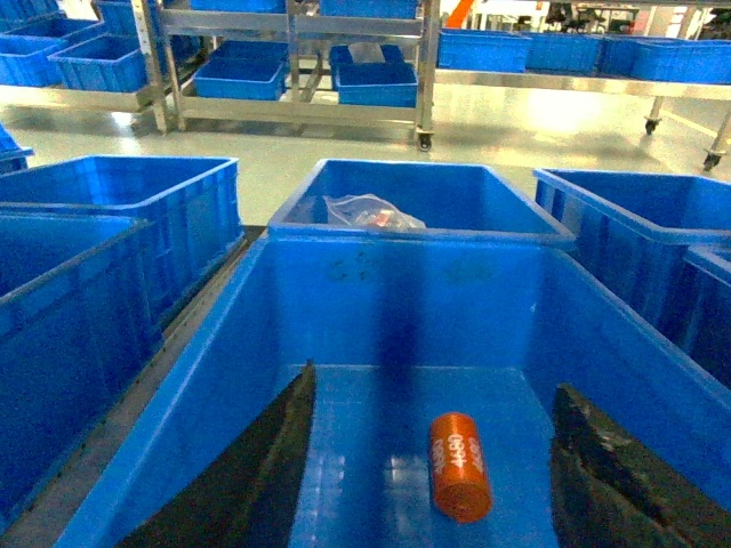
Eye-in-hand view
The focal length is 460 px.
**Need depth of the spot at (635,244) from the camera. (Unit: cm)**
55.6 centimeters

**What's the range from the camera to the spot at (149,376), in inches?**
19.4 inches

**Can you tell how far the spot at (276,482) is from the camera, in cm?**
7.3 centimeters

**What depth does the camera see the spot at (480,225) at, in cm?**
87.3 centimeters

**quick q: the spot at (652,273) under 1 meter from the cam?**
yes

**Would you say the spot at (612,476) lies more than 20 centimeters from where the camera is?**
no

